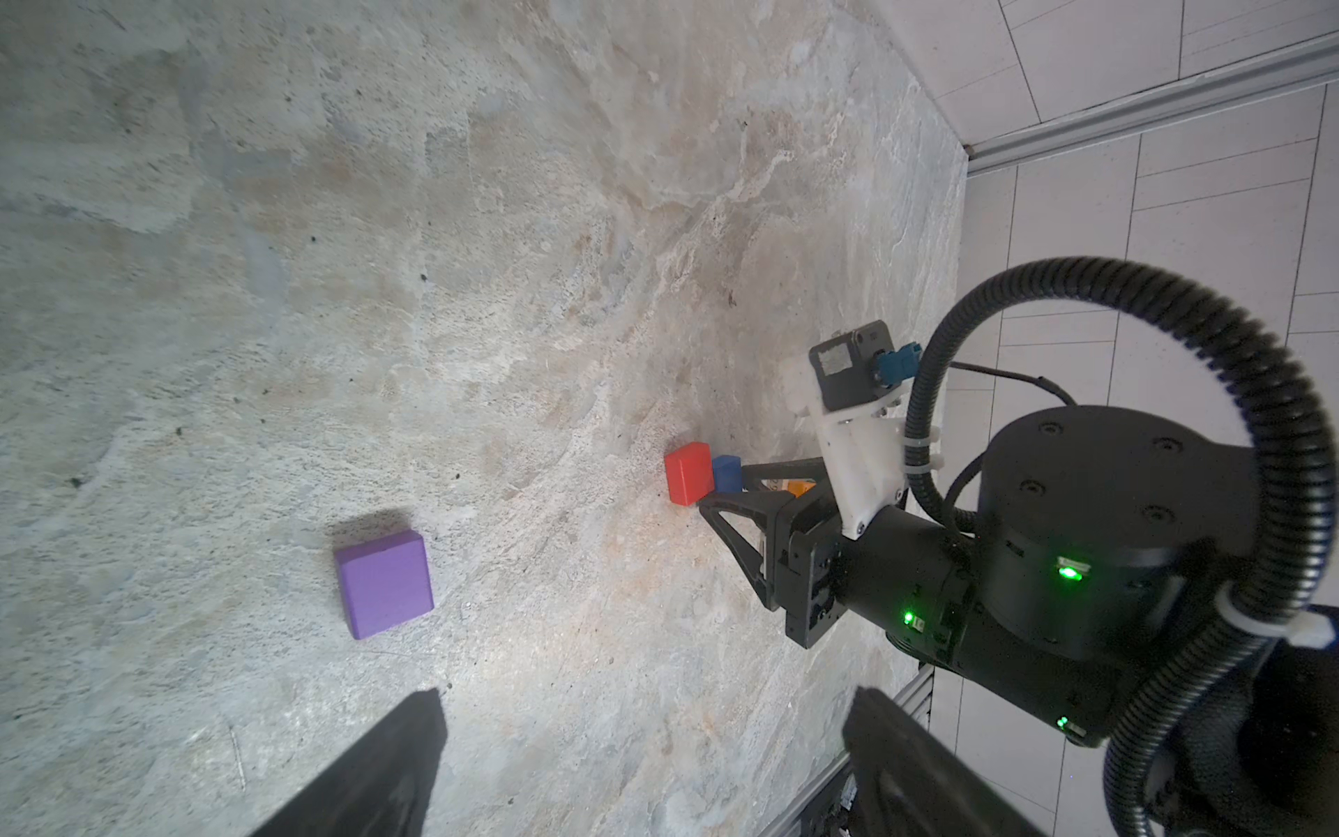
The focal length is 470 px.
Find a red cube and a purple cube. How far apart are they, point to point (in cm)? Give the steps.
Red cube: at (690, 478), depth ≈ 29.6 cm
Purple cube: at (383, 568), depth ≈ 17.9 cm
Gap in the image plane ≈ 13.1 cm
Depth gap = 29.6 - 17.9 = 11.7 cm
Straight-line distance = √(gap in the image plane² + depth gap²) = √(13.1² + 11.7²) = 17.6 cm
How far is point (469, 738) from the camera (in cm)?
22.6
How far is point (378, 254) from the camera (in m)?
0.18
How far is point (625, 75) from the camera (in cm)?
25.3
